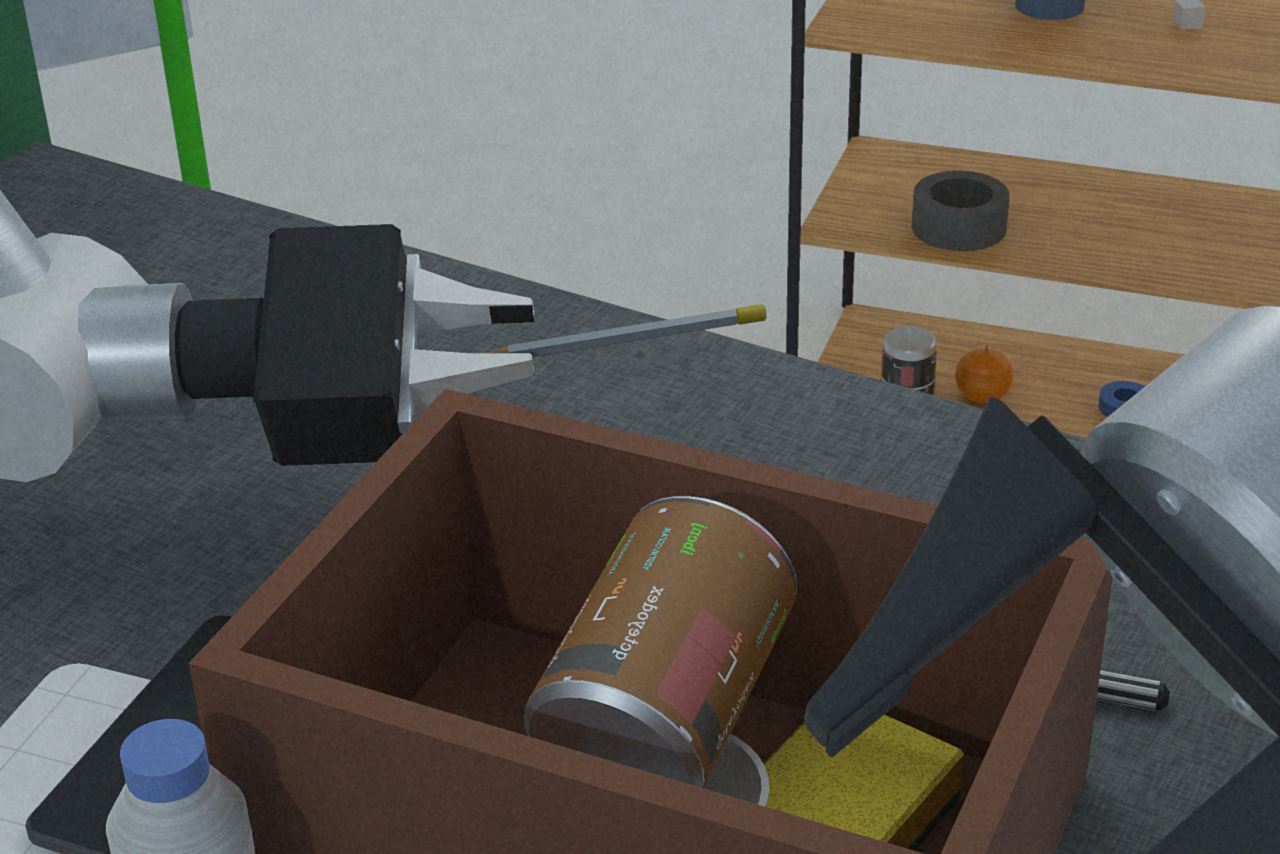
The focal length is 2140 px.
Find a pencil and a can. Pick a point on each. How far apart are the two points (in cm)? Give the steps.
Pencil: at (640, 331), depth ≈ 100.8 cm
Can: at (668, 641), depth ≈ 79.8 cm
Gap in the image plane ≈ 12.6 cm
Depth gap = 100.8 − 79.8 = 21.0 cm
Total distance = √(gap in the image plane² + depth gap²) = √(12.6² + 21.0²) = 24.5 cm
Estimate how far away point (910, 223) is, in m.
2.609
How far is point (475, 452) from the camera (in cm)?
93.9
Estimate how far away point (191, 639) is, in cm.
98.1
